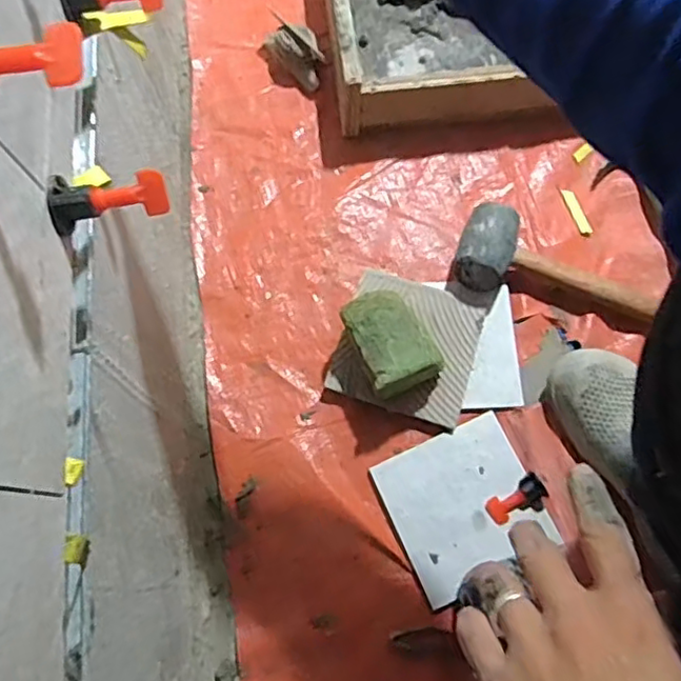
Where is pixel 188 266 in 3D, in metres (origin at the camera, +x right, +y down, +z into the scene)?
(-0.178, -0.091, 0.752)

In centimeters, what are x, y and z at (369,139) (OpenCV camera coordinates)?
(3.9, -26.7, 82.1)

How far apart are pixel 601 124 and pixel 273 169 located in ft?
1.769

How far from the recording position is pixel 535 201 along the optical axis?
0.791m

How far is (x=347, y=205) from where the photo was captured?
2.581ft

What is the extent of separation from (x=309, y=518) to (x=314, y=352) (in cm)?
17.9

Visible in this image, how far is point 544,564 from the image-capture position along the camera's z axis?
303mm

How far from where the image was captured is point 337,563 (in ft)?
2.240

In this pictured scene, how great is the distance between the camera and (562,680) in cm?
26.0

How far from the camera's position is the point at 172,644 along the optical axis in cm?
56.8

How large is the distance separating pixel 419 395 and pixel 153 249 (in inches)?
12.58

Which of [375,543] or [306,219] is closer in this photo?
[375,543]

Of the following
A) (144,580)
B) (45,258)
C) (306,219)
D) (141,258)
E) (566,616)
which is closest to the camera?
(566,616)

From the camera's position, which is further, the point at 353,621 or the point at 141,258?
the point at 353,621

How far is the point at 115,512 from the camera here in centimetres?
46.2

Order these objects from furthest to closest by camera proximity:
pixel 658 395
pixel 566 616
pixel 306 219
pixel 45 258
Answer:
1. pixel 306 219
2. pixel 658 395
3. pixel 45 258
4. pixel 566 616

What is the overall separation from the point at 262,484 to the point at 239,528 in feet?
0.163

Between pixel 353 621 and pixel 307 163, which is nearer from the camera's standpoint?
pixel 353 621

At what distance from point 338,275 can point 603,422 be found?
330 millimetres

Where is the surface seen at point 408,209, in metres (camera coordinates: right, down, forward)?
(0.086, -0.167, 0.789)

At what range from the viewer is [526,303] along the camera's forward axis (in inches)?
29.43

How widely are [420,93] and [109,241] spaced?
0.435 metres

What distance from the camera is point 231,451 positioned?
2.299 feet
